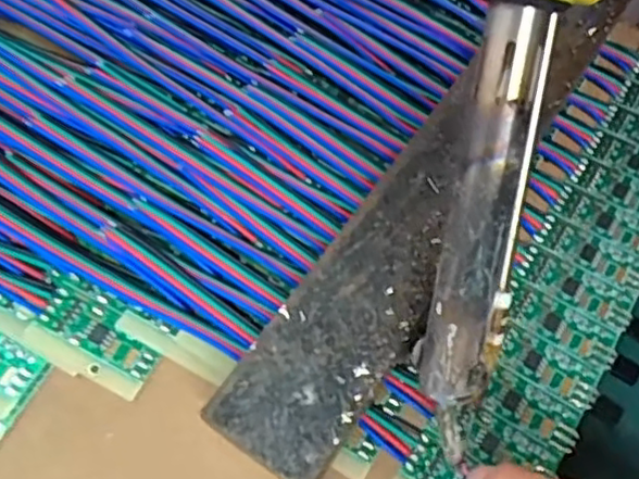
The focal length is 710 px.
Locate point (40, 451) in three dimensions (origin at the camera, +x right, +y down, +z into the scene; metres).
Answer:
(-0.068, 0.051, 0.194)

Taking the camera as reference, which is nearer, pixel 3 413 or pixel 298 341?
pixel 298 341

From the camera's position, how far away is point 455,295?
15.0cm

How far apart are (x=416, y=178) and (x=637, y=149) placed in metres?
0.08

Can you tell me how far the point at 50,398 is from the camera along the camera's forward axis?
0.656 feet

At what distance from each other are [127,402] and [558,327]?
115mm

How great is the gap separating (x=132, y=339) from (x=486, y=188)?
0.352 feet

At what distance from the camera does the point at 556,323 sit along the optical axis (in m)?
0.19

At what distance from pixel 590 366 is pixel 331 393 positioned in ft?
0.23

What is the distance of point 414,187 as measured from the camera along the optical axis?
192mm

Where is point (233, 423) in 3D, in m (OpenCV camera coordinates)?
(-0.018, 0.040, 0.169)

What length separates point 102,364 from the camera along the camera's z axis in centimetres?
19.8

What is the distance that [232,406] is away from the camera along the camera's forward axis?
170 millimetres

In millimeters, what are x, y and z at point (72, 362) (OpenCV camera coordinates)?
(-63, 30, 198)

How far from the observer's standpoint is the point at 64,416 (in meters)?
0.20

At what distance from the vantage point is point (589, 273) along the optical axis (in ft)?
0.65

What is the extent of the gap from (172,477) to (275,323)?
46 mm

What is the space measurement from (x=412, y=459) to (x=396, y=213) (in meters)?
0.06

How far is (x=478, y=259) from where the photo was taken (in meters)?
0.15
